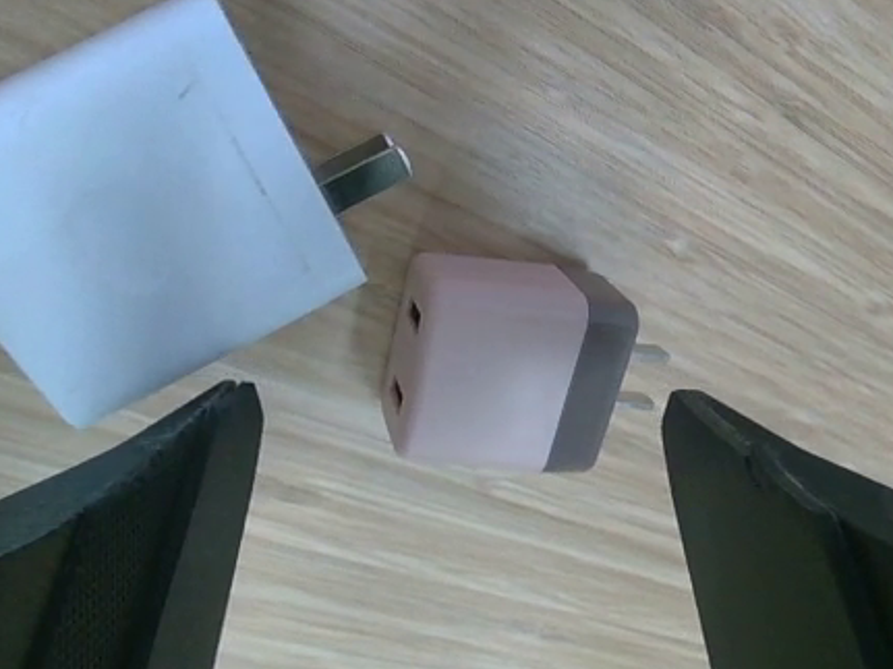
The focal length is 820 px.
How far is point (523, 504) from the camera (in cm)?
21.0
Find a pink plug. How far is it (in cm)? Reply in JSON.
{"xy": [510, 355], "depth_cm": 15.9}
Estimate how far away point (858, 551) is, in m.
0.077
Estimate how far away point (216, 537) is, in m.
0.126
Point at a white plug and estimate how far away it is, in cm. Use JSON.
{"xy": [119, 204], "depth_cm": 12.2}
